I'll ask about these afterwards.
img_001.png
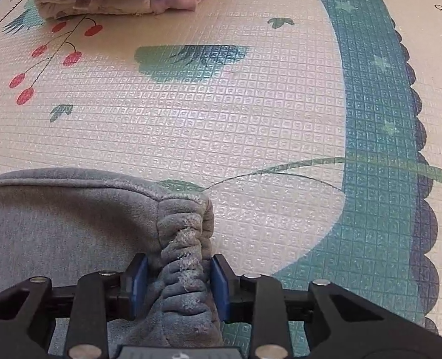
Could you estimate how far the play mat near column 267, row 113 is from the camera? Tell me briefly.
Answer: Estimated at 22.0 centimetres.
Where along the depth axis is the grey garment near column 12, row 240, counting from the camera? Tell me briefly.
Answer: Roughly 15.5 centimetres.
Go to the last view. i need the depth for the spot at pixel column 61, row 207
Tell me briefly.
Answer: The depth is 15.4 centimetres.
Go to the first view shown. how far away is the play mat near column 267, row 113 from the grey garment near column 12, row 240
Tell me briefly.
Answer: 18.8 centimetres
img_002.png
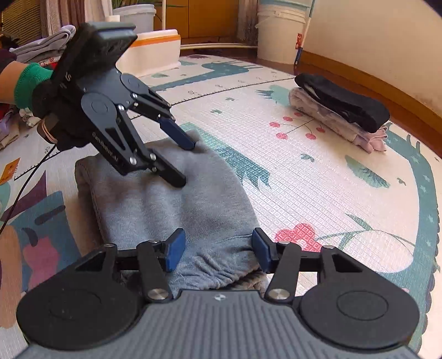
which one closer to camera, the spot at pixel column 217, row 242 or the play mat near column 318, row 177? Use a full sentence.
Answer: It looks like the spot at pixel column 217, row 242 is nearer.
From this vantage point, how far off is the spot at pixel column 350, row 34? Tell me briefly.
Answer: The depth is 85.0 centimetres.
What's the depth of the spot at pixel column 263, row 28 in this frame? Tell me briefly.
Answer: 100.6 centimetres from the camera.
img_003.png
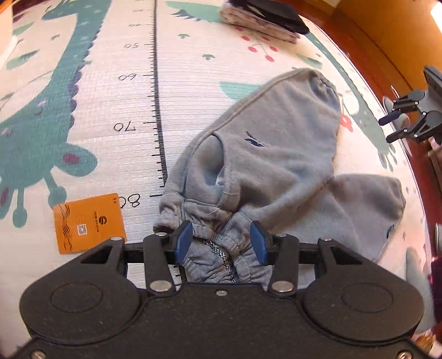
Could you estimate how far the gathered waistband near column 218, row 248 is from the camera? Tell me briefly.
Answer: Estimated at 19.6 centimetres.
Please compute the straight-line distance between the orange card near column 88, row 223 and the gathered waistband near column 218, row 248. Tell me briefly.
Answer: About 14.4 centimetres, straight-line.
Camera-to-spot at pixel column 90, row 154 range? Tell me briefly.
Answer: 21.7 centimetres.
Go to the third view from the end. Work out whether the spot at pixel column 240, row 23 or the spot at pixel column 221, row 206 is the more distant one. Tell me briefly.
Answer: The spot at pixel column 240, row 23, by depth.
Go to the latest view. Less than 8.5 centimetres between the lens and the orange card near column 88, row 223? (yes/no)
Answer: no
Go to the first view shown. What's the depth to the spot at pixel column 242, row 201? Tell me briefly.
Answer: Approximately 18.9 centimetres.
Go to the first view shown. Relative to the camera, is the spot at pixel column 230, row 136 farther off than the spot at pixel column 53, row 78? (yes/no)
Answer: no
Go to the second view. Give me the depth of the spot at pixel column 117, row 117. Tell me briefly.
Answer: Approximately 17.5 centimetres.
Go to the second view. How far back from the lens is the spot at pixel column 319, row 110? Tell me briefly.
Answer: 40.9 centimetres from the camera.
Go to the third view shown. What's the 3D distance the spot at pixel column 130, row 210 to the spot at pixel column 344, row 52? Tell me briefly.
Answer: Estimated: 107.6 centimetres.
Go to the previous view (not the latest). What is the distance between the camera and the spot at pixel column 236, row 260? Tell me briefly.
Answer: It's 13.0 centimetres away.
